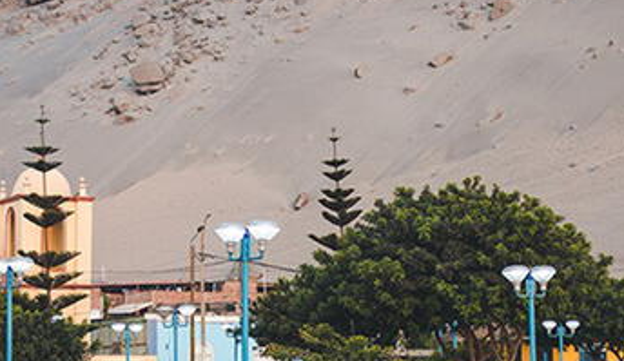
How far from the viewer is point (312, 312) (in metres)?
34.3

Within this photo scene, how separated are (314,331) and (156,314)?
38226 mm

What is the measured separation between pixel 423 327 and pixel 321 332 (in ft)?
18.3

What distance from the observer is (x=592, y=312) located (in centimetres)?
4488

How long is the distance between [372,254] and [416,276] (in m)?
1.40

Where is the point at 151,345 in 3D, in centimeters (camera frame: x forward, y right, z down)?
(6341, -642, 661)

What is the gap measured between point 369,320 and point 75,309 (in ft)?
96.6

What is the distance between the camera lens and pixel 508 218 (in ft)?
101

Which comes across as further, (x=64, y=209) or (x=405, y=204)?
(x=64, y=209)

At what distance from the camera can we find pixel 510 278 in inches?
1084

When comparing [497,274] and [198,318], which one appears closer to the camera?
[497,274]

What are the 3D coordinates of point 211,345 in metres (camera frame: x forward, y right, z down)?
(62.42, -3.95, 6.49)

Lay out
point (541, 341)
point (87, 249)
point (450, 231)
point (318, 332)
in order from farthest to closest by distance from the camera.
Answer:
point (87, 249)
point (541, 341)
point (450, 231)
point (318, 332)

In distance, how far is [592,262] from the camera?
32609 mm

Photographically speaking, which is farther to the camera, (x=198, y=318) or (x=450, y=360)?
(x=198, y=318)

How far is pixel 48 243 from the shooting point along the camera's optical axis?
6078 centimetres

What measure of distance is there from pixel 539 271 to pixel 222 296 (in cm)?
5312

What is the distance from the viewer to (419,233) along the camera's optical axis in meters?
30.8

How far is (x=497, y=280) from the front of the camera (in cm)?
3030

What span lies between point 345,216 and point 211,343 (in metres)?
7.75

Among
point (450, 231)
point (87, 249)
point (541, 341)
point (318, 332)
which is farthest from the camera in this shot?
point (87, 249)

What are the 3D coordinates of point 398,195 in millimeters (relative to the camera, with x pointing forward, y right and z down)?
(33169, 1784, 302)

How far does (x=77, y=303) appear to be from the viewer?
195 feet
